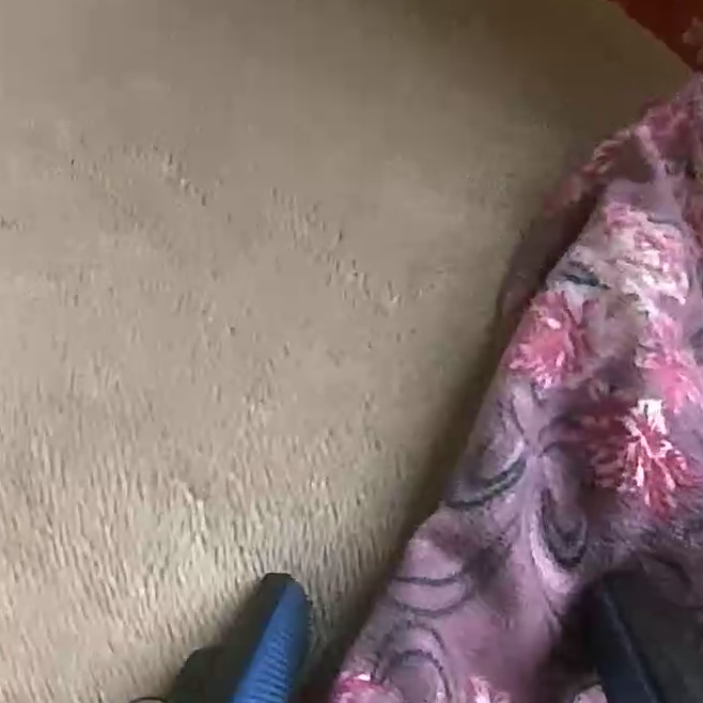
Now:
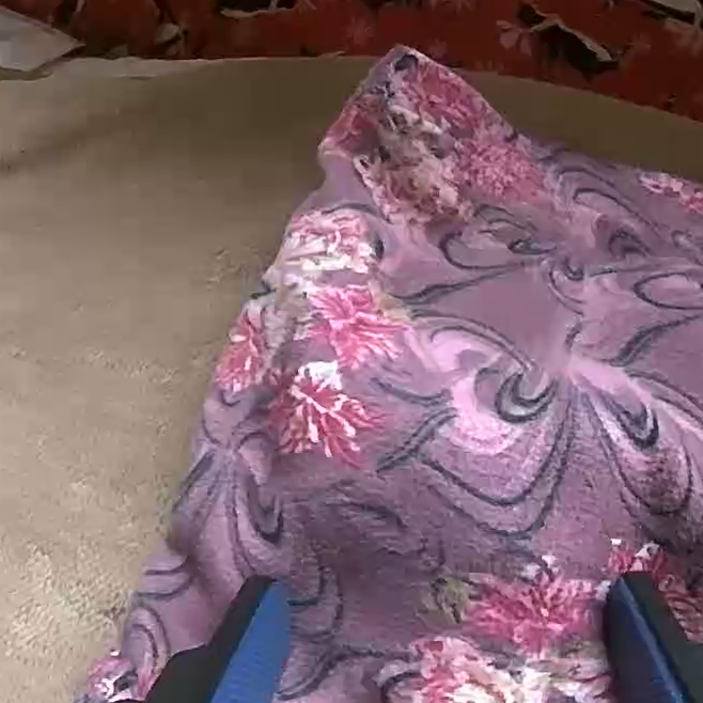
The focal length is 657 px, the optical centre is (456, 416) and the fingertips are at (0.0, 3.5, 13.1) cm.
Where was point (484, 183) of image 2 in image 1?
out of view
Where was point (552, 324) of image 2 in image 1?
out of view
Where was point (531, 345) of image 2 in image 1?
out of view
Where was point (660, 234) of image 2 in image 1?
out of view
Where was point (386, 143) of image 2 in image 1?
[698, 164]
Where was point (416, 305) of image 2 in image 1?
[695, 349]
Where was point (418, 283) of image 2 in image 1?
[695, 324]
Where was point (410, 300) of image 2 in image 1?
[692, 342]
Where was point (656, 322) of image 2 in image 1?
out of view
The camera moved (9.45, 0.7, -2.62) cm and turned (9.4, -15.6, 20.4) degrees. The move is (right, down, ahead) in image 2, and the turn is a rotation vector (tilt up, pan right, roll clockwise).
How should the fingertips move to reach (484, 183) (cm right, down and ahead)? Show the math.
In image 1: out of view, so can't triangulate
Estimated depth ≈ 16.7 cm
Right of the camera ≈ 0.8 cm
Down from the camera ≈ -6.2 cm
From the fingertips = (right, down, depth) - fingertips = (0.8, -6.2, 16.7) - (0.0, 3.5, 13.1) = (0.8, -9.7, 3.6) cm
Between the fingers? no
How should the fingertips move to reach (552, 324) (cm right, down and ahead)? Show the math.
In image 1: out of view, so can't triangulate
Estimated depth ≈ 14.6 cm
Right of the camera = (x - centre x) × depth / focal length = (552 - 456) × 14.6 / 657 = 2.1 cm
Down from the camera = (y - centre y) × depth / focal length = (324 - 416) × 14.6 / 657 = -2.0 cm
From the fingertips = (right, down, depth) - fingertips = (2.1, -2.0, 14.6) - (0.0, 3.5, 13.1) = (2.1, -5.5, 1.5) cm
Between the fingers? no
